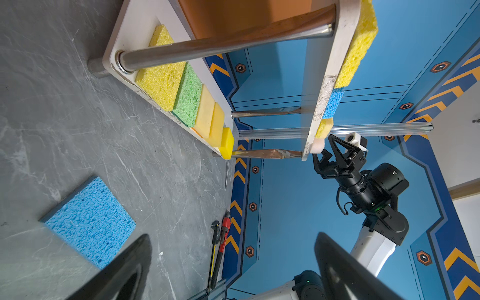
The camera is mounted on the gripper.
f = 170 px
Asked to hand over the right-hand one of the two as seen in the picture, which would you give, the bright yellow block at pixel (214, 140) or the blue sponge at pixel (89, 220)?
the bright yellow block

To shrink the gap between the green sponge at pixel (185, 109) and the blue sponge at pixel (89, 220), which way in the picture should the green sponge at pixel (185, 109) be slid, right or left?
left

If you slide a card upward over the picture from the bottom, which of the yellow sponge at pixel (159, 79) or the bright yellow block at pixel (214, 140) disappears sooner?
the bright yellow block

